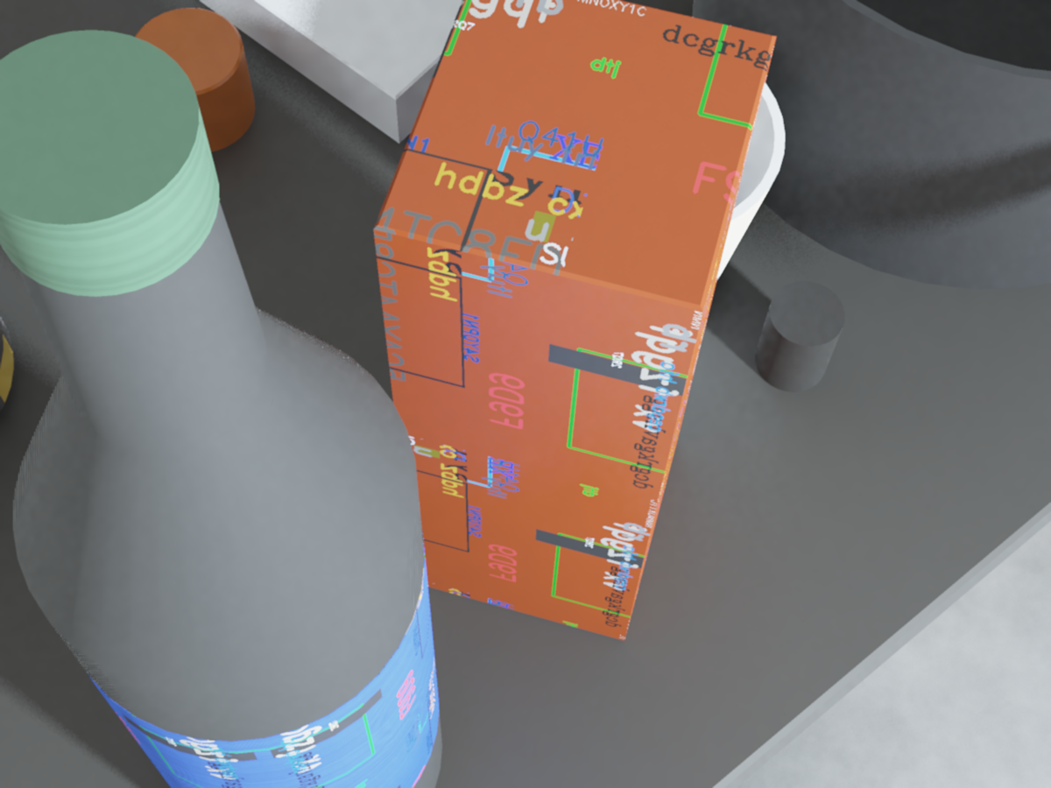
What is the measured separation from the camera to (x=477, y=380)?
36.0cm

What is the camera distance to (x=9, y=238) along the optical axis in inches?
7.95

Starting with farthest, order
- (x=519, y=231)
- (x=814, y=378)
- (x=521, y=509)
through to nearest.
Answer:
(x=814, y=378), (x=521, y=509), (x=519, y=231)

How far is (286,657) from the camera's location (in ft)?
0.936

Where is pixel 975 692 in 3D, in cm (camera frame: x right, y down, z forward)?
(34.5, 22.9, 123.0)

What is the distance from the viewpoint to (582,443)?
37.3 centimetres

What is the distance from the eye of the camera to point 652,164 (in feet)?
1.059

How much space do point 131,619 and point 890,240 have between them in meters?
0.328

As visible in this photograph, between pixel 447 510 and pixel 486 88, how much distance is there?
0.139m

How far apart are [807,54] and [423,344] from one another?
0.631 ft

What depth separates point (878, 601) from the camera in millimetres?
493

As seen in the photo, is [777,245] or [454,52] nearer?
[454,52]

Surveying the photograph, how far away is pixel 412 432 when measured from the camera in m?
0.395

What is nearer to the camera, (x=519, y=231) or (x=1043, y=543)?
(x=519, y=231)

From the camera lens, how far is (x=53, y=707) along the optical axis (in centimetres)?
47.2

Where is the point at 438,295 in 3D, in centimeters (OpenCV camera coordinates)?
(-1.8, -2.0, 33.1)

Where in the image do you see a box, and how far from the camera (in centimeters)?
[559, 287], 31.5 centimeters

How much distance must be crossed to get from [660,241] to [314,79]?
29.3cm
